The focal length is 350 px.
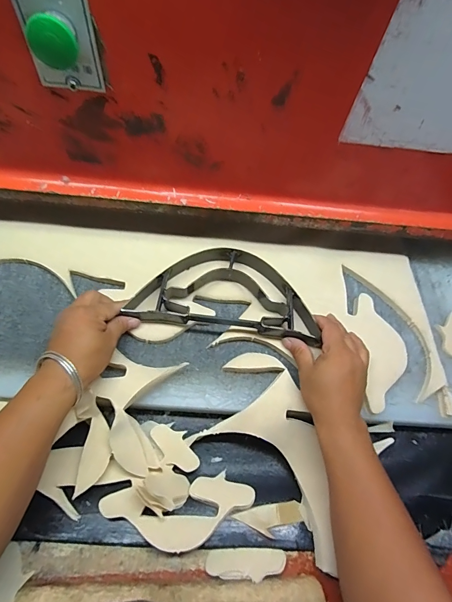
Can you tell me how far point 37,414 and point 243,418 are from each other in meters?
0.224

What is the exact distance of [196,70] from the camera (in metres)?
0.326

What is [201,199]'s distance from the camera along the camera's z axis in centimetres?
46.2

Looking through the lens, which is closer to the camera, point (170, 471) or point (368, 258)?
point (170, 471)

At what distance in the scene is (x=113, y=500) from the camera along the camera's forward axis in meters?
0.384

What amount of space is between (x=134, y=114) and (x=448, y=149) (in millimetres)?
349

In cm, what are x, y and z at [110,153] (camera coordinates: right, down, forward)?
(-13.7, -17.5, 41.4)

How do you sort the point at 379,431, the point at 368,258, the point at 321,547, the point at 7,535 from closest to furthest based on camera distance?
the point at 7,535 → the point at 321,547 → the point at 379,431 → the point at 368,258

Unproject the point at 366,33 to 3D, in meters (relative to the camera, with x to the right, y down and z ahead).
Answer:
(0.118, -0.226, 0.294)

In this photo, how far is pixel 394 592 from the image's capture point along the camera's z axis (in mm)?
300

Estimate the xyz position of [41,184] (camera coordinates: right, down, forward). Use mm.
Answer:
(-233, -147, 442)

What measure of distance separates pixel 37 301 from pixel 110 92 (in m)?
0.280

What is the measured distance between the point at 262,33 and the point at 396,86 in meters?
0.138

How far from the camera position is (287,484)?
0.431 meters

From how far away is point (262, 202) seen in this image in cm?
46.8

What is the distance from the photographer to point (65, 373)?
0.362 meters

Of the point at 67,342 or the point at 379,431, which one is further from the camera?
the point at 379,431

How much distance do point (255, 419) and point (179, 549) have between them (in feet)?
0.505

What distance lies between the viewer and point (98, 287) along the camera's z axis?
0.478 metres

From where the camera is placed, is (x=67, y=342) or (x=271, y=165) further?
(x=271, y=165)

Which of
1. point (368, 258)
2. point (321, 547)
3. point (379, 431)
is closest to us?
point (321, 547)

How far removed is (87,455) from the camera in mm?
395

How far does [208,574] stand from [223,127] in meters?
0.478
